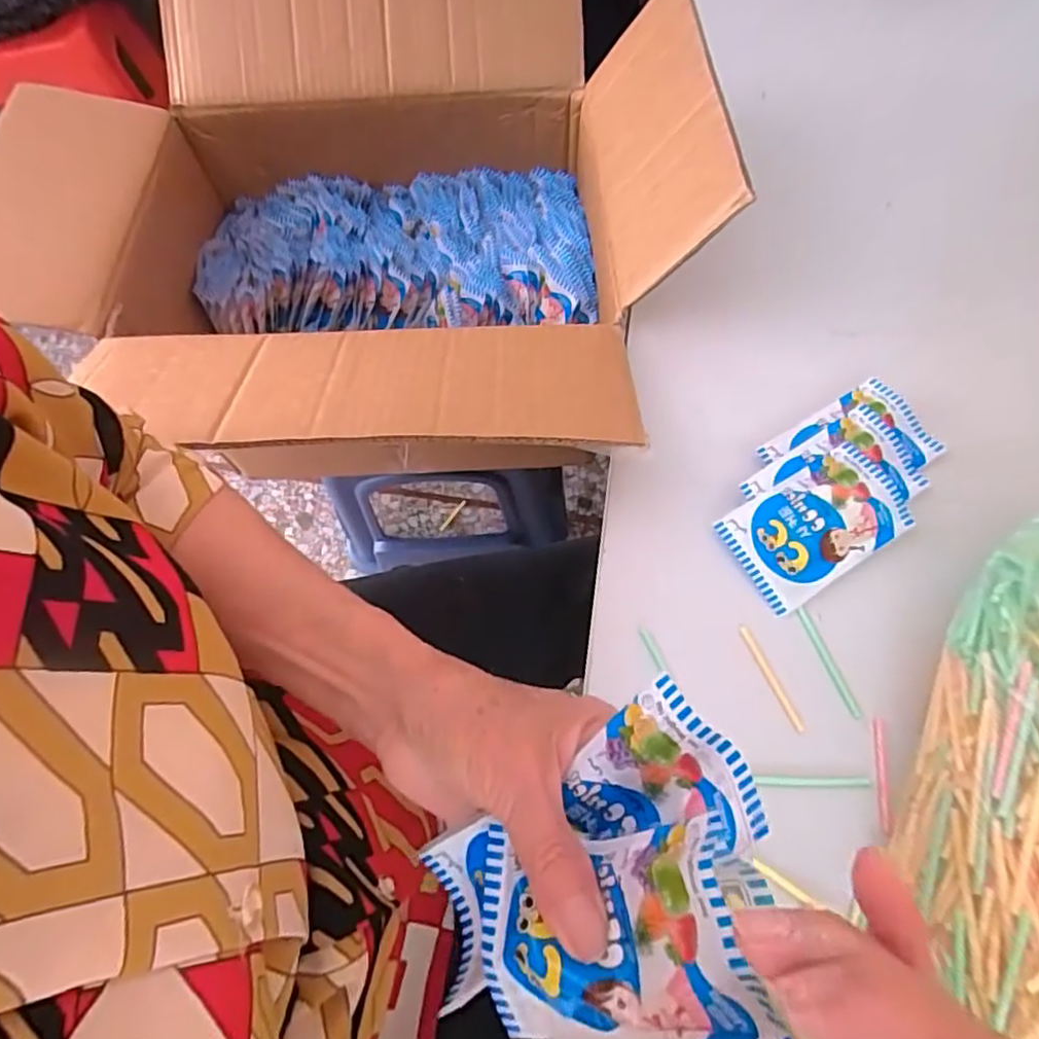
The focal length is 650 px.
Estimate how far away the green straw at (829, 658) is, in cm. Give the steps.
Endpoints: (800, 609), (859, 720)
True size ≈ 7.2 cm
Apparent size = √((859 − 800)² + (720 − 609)²) = 126 px
Depth = focal length × true size / apparent size = 650 × 7.2 / 126 = 37.1 cm
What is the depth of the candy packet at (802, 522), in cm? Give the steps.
Endpoints: (747, 578), (887, 477)
True size ≈ 10.6 cm
Apparent size = √((887 − 747)² + (578 − 477)²) = 173 px
Depth = focal length × true size / apparent size = 650 × 10.6 / 173 = 39.8 cm
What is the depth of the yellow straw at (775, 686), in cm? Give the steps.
Endpoints: (740, 626), (803, 733)
True size ≈ 7.0 cm
Apparent size = √((803 − 740)² + (733 − 626)²) = 124 px
Depth = focal length × true size / apparent size = 650 × 7.0 / 124 = 36.7 cm
